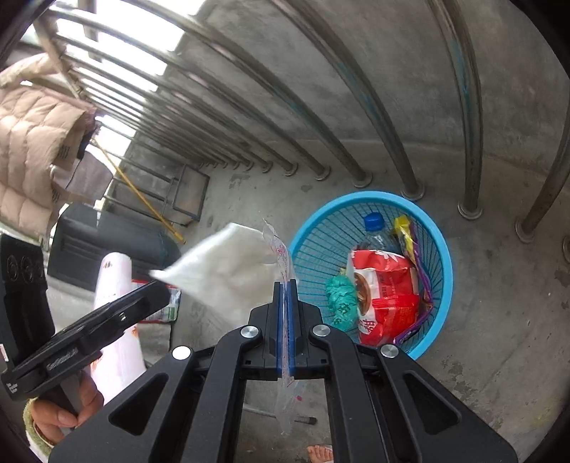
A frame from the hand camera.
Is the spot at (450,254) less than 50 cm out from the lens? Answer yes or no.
yes
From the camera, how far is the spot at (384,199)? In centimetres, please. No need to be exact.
26 cm
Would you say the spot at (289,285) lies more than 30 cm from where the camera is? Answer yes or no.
no
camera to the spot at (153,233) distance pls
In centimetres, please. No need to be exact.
113 cm
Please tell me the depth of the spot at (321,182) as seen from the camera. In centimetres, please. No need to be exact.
65 cm
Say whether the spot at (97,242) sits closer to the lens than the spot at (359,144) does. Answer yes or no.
no
